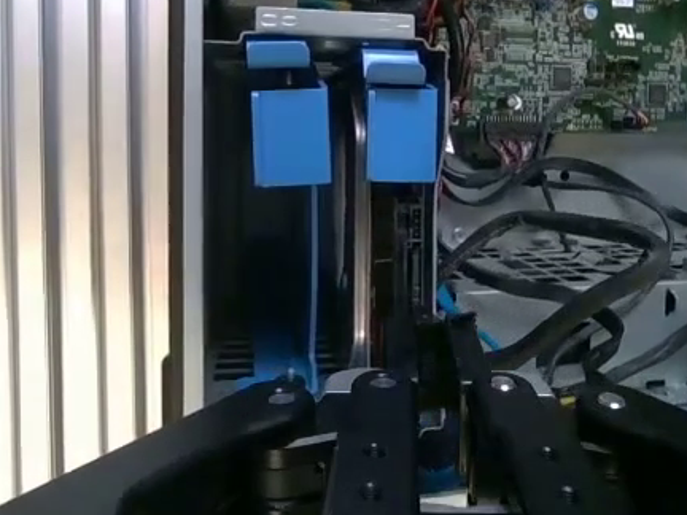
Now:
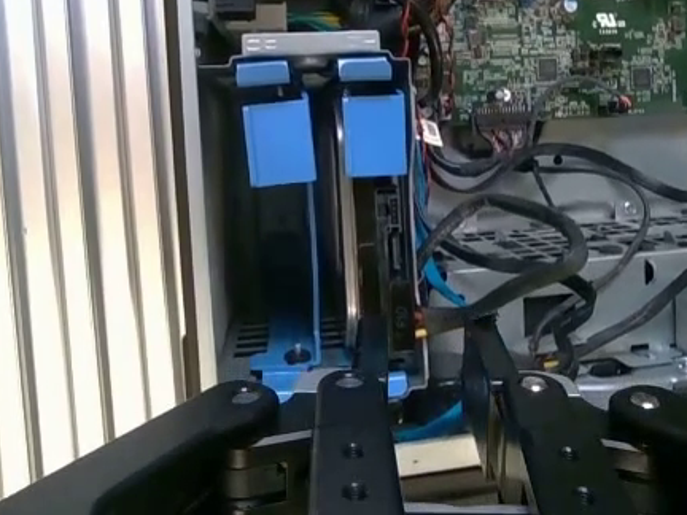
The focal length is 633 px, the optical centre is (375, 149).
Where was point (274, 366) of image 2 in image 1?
hidden
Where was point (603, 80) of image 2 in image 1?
[618, 94]
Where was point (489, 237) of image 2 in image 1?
[492, 254]
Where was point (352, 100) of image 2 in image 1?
[378, 93]
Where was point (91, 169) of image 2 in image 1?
[57, 156]
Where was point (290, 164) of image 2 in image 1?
[302, 162]
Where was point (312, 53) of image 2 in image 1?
[335, 35]
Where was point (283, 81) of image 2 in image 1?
[301, 65]
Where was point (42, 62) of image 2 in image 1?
[8, 33]
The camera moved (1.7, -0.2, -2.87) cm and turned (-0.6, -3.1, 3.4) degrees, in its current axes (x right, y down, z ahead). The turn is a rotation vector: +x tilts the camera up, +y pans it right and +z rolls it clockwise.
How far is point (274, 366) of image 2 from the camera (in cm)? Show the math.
Match in image 1: hidden, so can't triangulate
Depth by eye ≈ 22.5 cm
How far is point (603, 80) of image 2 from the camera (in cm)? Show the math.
Match in image 1: (618, 94)
Lens distortion: small
Corrected for the turn = (618, 94) rotated by (0.6, 3.1, -3.4) degrees = (654, 70)
Shift in x = 654 - 603 = 51 px
Pixels from centre = 654 - 375 = 279 px
Depth = (focal length * move right - pixels from centre * move ahead) / shift = (633 * 1.7 - 279 * (-2.87)) / 51 = (1076.1 - (-800.73)) / 51 = 1876.83 / 51 = 36.8 cm
